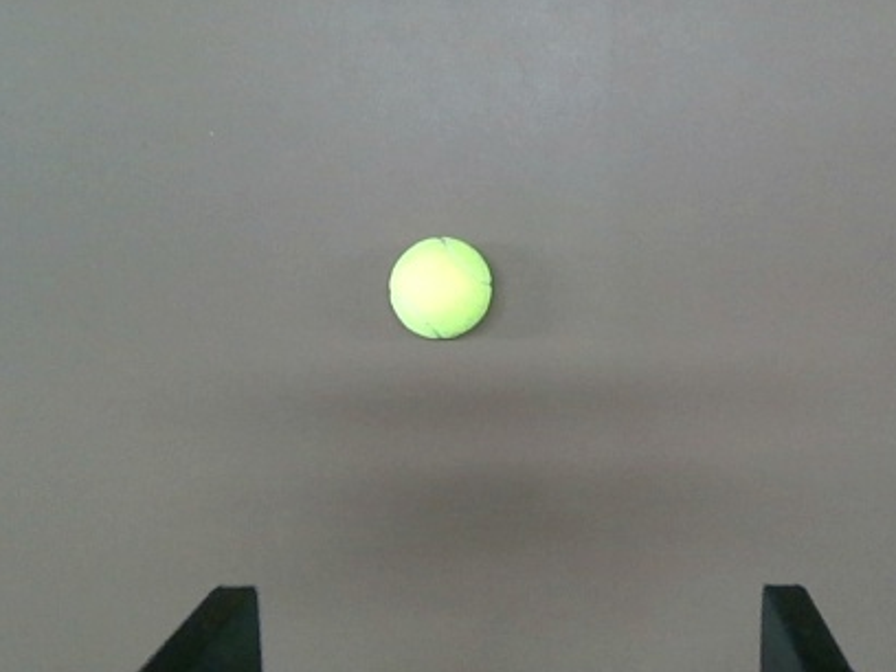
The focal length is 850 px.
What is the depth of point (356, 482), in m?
0.60
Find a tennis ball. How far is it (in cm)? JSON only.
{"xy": [440, 280], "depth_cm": 54.0}
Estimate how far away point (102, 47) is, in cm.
56.7
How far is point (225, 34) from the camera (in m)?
0.57
